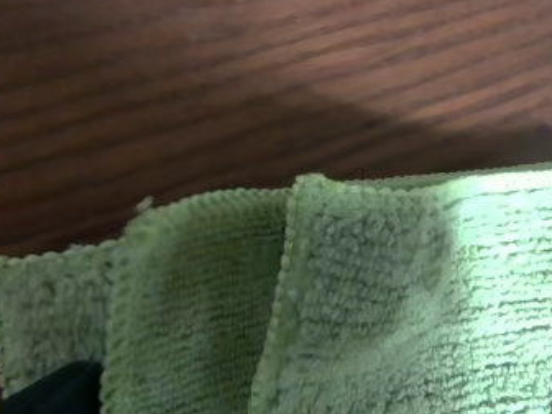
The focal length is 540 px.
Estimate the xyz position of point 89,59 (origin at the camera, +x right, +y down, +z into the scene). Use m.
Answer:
(-0.039, -0.031, 0.116)

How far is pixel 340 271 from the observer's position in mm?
98

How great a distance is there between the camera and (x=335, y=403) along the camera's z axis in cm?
9.8

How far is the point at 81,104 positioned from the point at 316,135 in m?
0.05

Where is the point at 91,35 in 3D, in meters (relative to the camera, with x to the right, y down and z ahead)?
(-0.039, -0.037, 0.117)

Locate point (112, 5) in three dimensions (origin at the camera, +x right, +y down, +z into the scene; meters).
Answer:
(-0.035, -0.044, 0.119)

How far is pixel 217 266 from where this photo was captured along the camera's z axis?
100 millimetres

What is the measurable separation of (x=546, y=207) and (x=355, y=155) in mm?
47

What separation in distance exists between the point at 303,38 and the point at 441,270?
2.65 inches

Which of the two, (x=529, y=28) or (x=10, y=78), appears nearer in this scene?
(x=10, y=78)

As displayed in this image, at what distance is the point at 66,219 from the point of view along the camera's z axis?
0.11 meters

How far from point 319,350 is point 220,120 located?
0.06 meters

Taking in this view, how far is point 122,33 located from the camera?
119mm

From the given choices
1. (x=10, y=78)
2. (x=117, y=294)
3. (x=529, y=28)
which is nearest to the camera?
(x=117, y=294)

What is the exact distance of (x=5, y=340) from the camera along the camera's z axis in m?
0.10

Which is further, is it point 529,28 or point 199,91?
point 529,28

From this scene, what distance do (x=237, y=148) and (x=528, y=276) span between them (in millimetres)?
71

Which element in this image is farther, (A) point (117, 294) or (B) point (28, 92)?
(B) point (28, 92)

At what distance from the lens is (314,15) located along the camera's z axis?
136 millimetres

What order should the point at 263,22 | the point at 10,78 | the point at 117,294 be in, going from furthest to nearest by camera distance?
the point at 263,22 → the point at 10,78 → the point at 117,294

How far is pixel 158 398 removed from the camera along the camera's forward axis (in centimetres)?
9.4

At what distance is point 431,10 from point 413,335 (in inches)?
3.77

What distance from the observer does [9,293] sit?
0.10 meters
